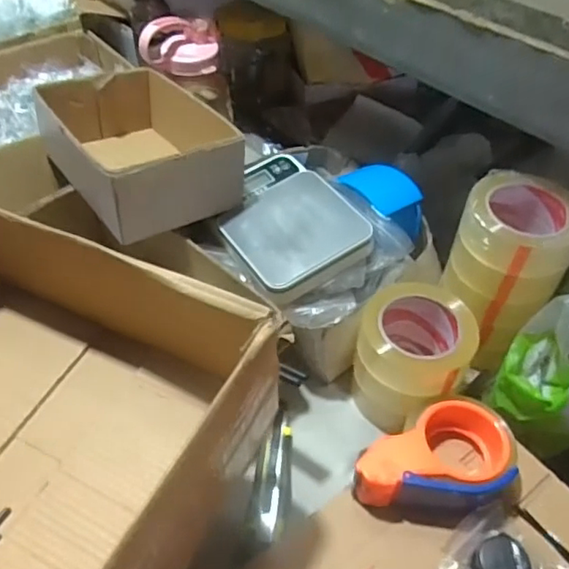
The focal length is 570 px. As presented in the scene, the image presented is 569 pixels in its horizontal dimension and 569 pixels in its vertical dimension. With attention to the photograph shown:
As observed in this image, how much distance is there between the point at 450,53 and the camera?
58.3 centimetres

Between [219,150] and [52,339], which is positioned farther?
[219,150]

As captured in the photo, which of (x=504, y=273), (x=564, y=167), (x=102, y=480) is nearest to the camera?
(x=102, y=480)

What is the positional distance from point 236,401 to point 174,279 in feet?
0.356

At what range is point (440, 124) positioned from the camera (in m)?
0.953

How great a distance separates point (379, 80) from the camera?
3.315ft

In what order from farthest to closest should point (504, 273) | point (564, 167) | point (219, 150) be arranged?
point (564, 167) > point (219, 150) > point (504, 273)

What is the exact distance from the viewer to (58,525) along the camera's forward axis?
0.415 meters

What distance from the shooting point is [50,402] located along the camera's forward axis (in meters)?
0.485

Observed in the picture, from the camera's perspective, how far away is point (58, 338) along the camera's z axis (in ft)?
1.718

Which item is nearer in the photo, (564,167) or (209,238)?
(209,238)

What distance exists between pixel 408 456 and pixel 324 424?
138mm

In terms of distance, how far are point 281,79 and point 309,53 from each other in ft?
0.225

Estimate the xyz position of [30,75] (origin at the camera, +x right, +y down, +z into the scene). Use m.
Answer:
(-0.427, -0.351, 0.952)

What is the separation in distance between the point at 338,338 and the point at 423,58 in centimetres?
31.3

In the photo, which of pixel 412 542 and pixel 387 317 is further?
pixel 387 317

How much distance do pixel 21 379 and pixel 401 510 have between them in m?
0.359

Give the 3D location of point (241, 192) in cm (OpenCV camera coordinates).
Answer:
(-5.1, -10.9, 67.3)

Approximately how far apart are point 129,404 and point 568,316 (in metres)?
0.416

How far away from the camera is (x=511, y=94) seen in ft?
1.829

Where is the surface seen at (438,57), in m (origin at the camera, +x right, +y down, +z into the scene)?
(0.162, -0.238, 0.595)

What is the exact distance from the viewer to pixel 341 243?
64.0 cm

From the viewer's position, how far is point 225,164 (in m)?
0.640
